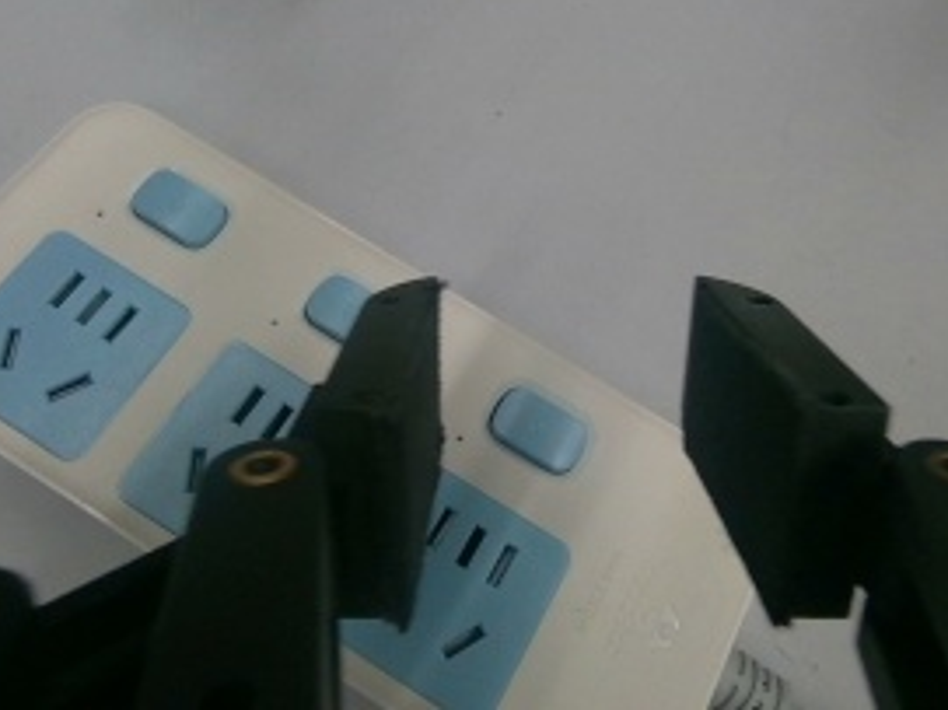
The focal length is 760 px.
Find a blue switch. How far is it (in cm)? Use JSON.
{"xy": [536, 428], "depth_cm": 14.7}
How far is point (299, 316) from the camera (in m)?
0.15
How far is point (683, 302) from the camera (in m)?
0.19
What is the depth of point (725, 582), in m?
0.14
